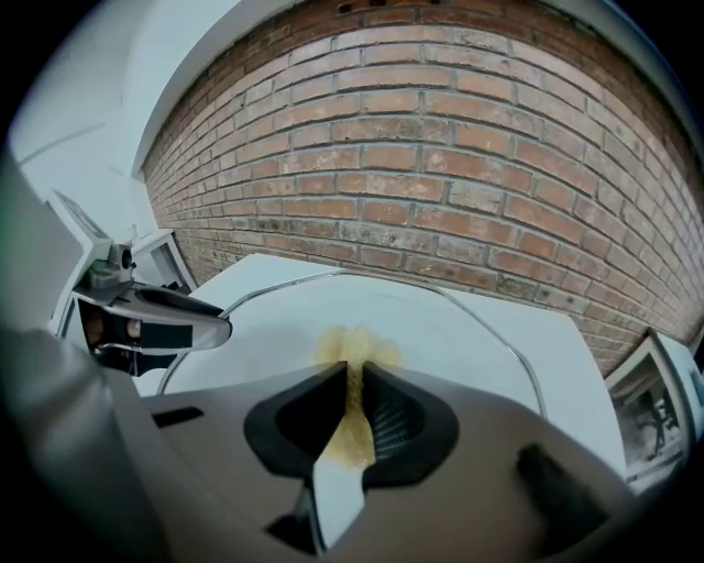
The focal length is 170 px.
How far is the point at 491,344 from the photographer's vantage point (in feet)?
0.601

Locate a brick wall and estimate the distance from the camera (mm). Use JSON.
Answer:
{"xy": [440, 142], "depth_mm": 241}

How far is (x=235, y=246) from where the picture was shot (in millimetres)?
644

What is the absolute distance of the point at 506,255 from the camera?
11.75 inches

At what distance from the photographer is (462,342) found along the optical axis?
19.3 cm

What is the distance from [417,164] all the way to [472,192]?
0.124 m

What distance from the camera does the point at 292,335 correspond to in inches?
8.50

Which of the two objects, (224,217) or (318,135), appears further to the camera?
(224,217)

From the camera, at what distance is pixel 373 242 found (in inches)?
16.09

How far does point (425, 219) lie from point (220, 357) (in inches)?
17.32

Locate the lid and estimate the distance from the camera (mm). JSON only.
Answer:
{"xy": [474, 331], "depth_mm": 205}

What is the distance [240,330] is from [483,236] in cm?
49.3

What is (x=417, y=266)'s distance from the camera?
1.313 feet

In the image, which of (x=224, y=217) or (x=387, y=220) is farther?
(x=224, y=217)

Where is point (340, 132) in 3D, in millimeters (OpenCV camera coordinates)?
(-31, -322, 291)

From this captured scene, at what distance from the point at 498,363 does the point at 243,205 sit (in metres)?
0.771

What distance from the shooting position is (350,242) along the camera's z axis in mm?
433

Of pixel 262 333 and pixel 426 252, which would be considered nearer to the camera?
pixel 262 333

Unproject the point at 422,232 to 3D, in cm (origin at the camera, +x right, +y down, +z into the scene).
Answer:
(15.4, -10.7, 35.1)

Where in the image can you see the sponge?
[354,350]
